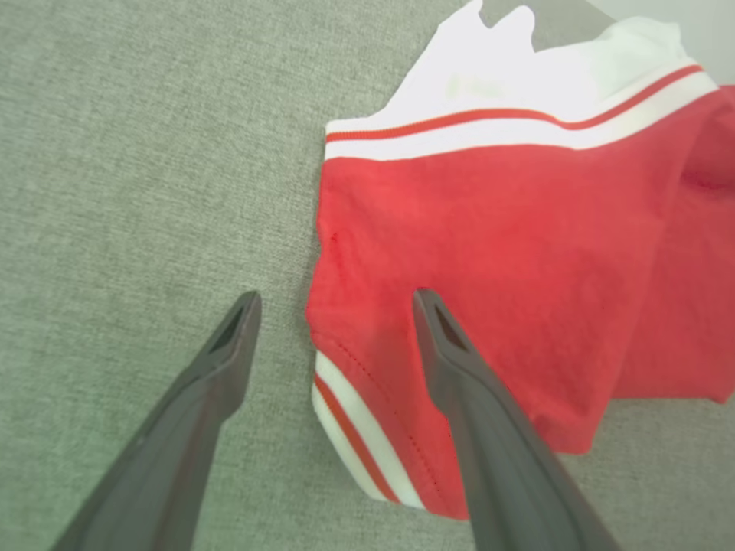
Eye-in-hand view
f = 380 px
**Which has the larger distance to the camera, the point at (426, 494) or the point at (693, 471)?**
The point at (693, 471)

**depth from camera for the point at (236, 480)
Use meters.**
0.10 m

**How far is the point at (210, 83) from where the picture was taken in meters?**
0.13 m

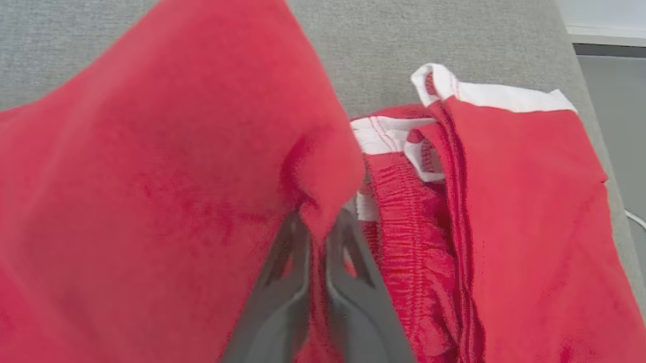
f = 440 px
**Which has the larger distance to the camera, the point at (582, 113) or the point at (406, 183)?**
The point at (582, 113)

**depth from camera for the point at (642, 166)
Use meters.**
0.74 m

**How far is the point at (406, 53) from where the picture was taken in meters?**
0.27 m

